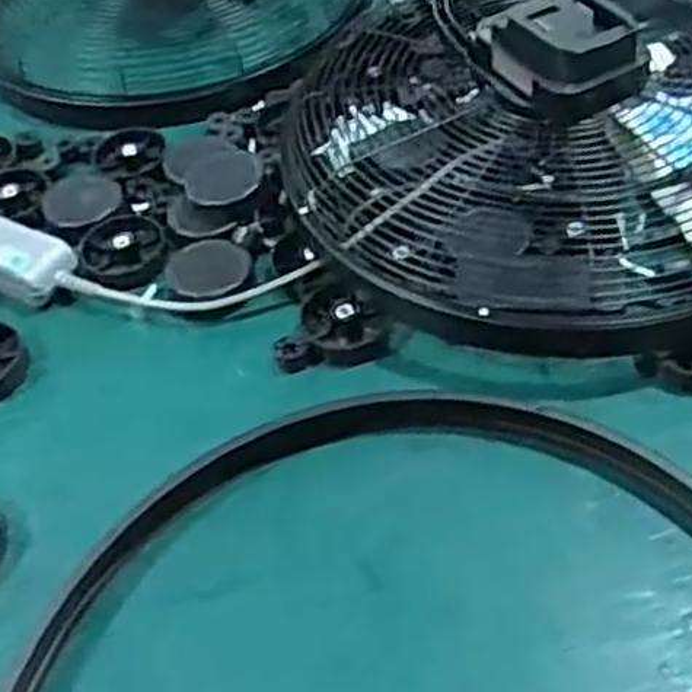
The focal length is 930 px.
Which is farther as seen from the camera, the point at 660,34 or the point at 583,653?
the point at 660,34

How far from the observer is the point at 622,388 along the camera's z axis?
0.630 m

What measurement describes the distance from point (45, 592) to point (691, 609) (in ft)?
1.254

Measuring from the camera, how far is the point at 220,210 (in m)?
0.741

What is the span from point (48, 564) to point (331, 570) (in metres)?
0.177

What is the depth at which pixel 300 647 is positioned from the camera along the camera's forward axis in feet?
1.775

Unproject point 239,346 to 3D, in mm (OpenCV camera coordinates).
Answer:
(-78, -1, 690)

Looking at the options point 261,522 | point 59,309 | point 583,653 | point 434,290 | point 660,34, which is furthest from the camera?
point 660,34

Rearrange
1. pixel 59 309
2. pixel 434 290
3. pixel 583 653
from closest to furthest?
pixel 583 653, pixel 434 290, pixel 59 309

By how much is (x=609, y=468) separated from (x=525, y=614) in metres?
0.107

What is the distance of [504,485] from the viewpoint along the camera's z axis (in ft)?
1.949

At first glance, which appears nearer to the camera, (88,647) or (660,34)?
(88,647)

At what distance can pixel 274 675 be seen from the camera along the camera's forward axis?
535 mm

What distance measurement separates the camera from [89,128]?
858 millimetres

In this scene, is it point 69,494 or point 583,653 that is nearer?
point 583,653

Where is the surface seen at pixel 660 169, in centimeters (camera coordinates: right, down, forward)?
(25.0, -14.0, 71.8)

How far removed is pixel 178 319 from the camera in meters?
0.719

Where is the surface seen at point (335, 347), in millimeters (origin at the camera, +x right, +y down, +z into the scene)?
(-7, 1, 668)

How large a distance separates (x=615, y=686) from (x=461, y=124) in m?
0.475

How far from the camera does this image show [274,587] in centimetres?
56.4

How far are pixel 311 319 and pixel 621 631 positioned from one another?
0.994ft

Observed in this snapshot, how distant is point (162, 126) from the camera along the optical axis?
85.6cm

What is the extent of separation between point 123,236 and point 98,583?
0.968 ft
